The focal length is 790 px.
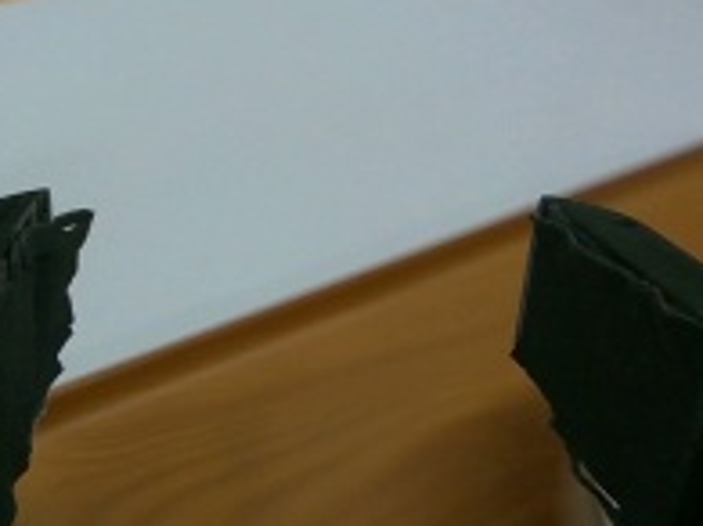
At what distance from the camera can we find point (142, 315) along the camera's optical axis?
265mm

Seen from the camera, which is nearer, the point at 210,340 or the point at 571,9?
the point at 210,340

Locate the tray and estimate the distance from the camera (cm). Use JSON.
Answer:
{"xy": [322, 423], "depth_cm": 25.2}

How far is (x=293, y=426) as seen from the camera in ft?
0.82

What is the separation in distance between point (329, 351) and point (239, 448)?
0.05 metres

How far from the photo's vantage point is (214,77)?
354 mm

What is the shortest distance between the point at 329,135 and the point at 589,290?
0.857 feet

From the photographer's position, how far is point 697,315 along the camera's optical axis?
0.258 ft

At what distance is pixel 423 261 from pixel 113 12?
0.20 meters

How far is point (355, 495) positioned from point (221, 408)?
4.8 cm

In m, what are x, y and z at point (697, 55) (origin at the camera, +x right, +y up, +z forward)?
(0.179, 0.110, 0.440)

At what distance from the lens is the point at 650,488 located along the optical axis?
84mm

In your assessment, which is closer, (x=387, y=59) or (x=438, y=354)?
(x=438, y=354)

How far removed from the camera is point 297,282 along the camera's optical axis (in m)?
0.29

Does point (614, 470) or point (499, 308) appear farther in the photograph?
point (499, 308)

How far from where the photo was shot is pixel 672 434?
0.08m

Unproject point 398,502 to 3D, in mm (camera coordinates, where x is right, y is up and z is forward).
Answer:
(13, -71, 242)

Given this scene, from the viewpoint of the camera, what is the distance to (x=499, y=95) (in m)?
0.39
